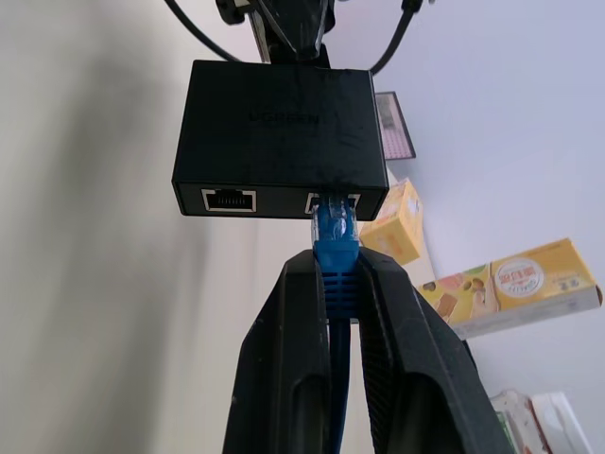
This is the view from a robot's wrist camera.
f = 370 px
Q: Would you mind estimating how wide the black box is (cm)? Just the number.
A: 6.2
